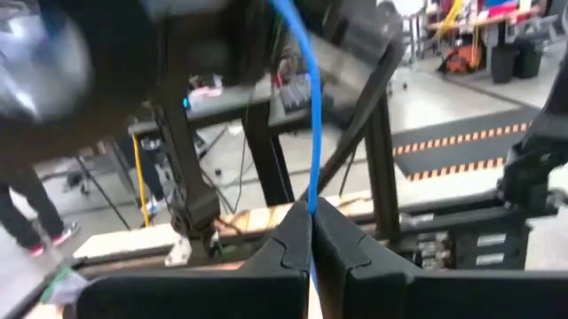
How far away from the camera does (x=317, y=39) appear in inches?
5.36

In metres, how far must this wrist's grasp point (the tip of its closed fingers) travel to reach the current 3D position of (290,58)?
0.08

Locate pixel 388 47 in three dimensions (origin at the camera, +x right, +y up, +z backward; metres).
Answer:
(0.043, 0.048, -0.119)

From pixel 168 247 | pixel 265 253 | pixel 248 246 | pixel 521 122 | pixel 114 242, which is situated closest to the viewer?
pixel 265 253

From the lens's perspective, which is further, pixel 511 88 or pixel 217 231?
pixel 511 88

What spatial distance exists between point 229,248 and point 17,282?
2.41 m

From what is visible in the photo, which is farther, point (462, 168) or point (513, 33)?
point (513, 33)

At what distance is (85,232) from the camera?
248.8cm

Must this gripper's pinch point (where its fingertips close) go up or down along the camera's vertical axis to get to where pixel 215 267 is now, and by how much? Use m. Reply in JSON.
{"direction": "down", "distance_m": 0.193}

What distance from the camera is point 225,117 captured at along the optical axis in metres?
0.90

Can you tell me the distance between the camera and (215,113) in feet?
2.91

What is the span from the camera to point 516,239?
0.51 metres

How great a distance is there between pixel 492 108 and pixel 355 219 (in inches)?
115.58

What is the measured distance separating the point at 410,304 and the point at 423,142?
8.738 ft

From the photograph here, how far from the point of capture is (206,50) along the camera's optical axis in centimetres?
12.8

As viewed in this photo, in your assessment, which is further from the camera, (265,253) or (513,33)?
(513,33)

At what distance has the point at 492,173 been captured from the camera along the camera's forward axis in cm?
181.9

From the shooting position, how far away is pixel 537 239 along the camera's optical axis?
130.6 cm

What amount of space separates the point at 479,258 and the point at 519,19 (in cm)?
419.5

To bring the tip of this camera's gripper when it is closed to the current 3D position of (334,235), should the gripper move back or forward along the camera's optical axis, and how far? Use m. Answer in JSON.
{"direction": "back", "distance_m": 0.035}

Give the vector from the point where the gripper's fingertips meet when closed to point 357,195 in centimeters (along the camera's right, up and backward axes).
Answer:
(16.2, -6.2, -58.9)

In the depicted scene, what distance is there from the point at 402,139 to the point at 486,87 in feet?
5.72

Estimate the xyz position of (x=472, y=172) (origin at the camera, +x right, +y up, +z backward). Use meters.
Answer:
(1.221, -0.067, -1.867)

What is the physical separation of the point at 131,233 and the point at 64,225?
8.310ft

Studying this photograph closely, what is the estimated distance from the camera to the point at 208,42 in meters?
0.13

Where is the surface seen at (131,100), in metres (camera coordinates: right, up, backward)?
(-0.057, 0.023, -0.105)

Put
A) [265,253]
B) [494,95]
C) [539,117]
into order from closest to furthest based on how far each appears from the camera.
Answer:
[265,253], [539,117], [494,95]
